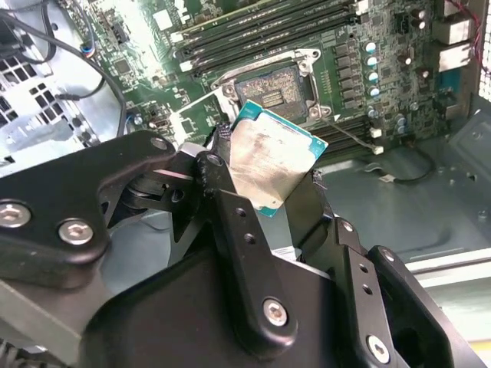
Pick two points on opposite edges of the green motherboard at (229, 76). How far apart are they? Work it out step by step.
True size ≈ 29.9 cm
Edge pixels: (113, 76), (439, 76)
Apparent size = 439 - 113 = 326 px
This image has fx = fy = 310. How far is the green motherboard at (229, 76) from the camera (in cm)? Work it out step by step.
Depth = focal length * true size / apparent size = 310 * 29.9 / 326 = 28.4 cm
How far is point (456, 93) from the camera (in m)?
0.271
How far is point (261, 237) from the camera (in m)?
0.082
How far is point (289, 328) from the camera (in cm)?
6.1
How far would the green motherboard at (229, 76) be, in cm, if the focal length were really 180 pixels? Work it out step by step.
Depth = focal length * true size / apparent size = 180 * 29.9 / 326 = 16.5 cm
